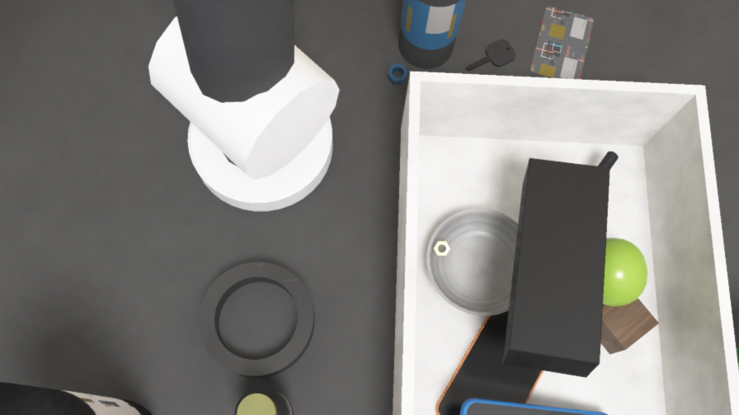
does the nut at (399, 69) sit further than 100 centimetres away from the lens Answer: Nope
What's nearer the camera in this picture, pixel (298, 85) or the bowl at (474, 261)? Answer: Pixel (298, 85)
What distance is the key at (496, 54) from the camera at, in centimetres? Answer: Approx. 75.6 centimetres
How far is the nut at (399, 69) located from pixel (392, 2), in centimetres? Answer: Approx. 8.6 centimetres
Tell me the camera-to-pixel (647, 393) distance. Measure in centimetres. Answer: Approx. 65.1 centimetres
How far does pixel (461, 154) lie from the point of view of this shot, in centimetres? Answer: Approx. 72.0 centimetres
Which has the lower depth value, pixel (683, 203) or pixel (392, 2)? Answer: Pixel (683, 203)
